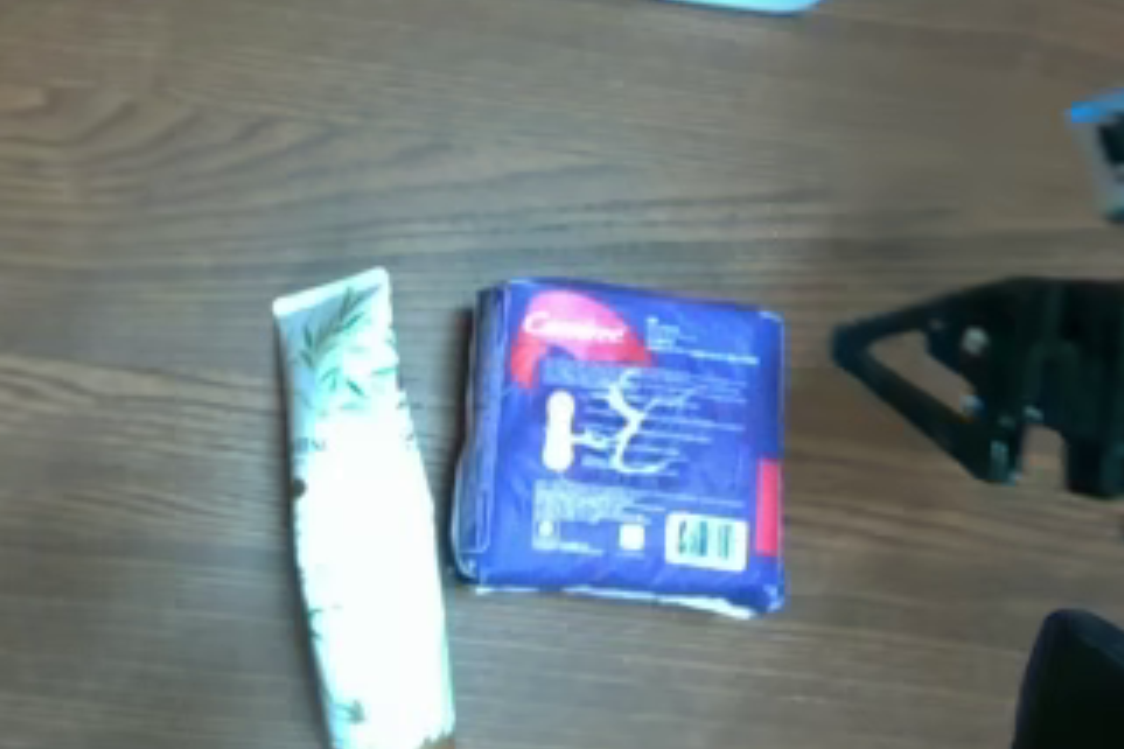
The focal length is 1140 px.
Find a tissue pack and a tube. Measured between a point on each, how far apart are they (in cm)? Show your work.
Tissue pack: at (621, 449), depth: about 45.2 cm
Tube: at (365, 519), depth: about 44.0 cm
Gap in the image plane: about 10.4 cm
Depth gap = 45.2 - 44.0 = 1.2 cm
Straight-line distance = sqrt(gap in the image plane^2 + depth gap^2) = sqrt(10.4^2 + 1.2^2) = 10.5 cm
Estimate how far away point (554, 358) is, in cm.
45.9
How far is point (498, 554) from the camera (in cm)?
44.8
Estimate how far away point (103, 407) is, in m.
0.483
